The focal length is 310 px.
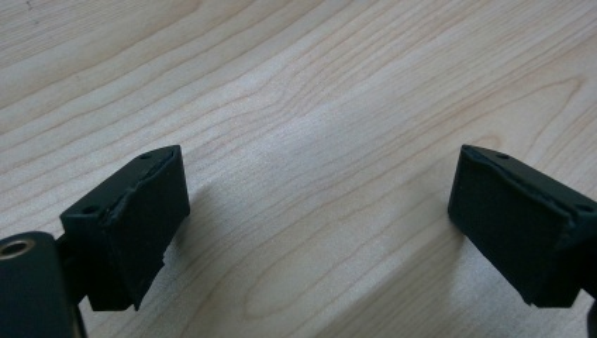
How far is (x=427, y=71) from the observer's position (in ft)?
0.41

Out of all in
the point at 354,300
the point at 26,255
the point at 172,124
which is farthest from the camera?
the point at 172,124

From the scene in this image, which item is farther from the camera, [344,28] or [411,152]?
[344,28]

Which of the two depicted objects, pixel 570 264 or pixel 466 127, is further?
pixel 466 127

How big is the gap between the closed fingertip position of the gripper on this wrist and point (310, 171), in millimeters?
11

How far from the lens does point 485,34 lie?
0.434 ft

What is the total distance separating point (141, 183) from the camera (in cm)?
7.0

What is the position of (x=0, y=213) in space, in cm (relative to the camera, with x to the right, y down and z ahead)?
(-9.7, 1.4, 9.9)

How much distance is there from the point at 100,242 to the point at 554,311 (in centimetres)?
12.2

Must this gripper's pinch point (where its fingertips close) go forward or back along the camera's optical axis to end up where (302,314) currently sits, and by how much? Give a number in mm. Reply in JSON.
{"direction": "back", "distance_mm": 24}

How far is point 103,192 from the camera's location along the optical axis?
66 mm

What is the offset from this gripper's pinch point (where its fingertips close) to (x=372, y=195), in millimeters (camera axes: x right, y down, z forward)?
(15, 1, -10)

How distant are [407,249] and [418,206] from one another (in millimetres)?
15

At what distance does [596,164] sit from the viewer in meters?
0.11

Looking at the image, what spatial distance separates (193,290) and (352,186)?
0.197ft

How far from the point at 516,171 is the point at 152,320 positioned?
0.344ft

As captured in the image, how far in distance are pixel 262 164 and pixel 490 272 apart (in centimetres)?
8.1

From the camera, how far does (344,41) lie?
0.13 m

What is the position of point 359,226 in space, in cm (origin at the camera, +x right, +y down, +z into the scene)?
(2.0, 1.8, 9.9)

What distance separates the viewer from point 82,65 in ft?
0.40

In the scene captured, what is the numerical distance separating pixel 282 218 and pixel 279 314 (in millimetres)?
28

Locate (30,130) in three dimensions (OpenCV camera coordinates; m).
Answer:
(-0.098, -0.014, 0.111)

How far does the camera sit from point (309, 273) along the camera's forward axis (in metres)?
0.09

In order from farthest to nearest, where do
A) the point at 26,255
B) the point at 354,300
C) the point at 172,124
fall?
the point at 172,124 → the point at 354,300 → the point at 26,255

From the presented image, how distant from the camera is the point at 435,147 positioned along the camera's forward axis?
11.1cm

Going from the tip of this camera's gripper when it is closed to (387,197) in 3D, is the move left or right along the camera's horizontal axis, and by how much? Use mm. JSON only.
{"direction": "right", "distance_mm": 21}

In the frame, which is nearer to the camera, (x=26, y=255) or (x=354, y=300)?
(x=26, y=255)
